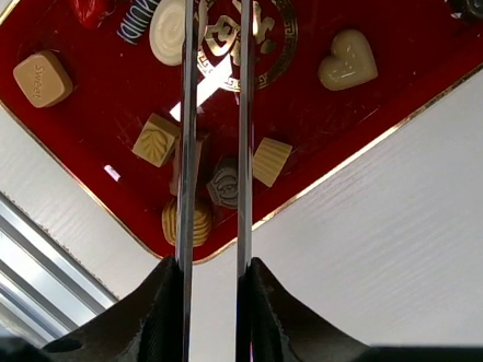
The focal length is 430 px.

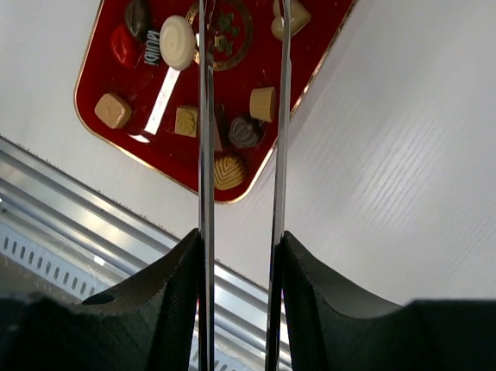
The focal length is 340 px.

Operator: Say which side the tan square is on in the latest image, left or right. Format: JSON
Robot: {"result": "left"}
